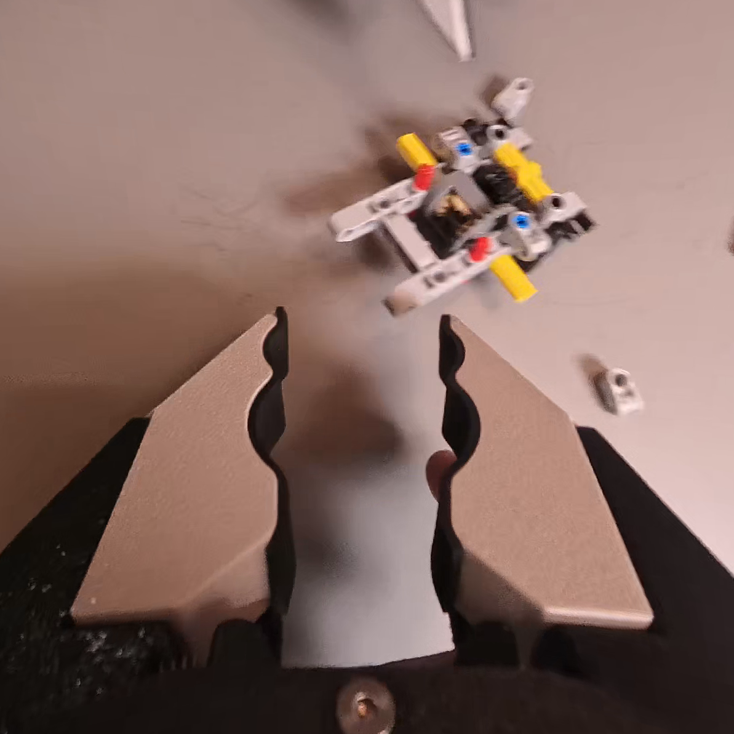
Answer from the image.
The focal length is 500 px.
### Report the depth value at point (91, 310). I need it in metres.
0.179 m

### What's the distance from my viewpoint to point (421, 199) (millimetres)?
170 mm

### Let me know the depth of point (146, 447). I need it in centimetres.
8.7 cm

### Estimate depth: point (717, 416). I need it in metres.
0.173 m

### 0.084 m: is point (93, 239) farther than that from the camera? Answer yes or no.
Yes

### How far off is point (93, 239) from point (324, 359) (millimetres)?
99 mm

